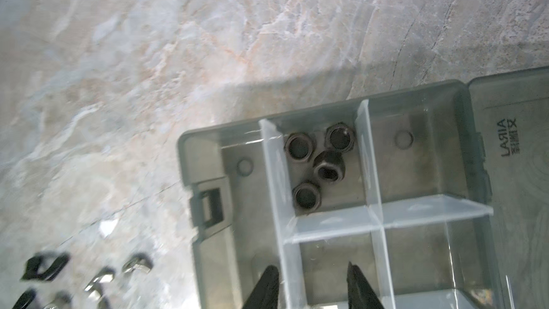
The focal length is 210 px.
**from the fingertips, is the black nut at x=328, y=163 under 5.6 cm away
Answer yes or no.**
no

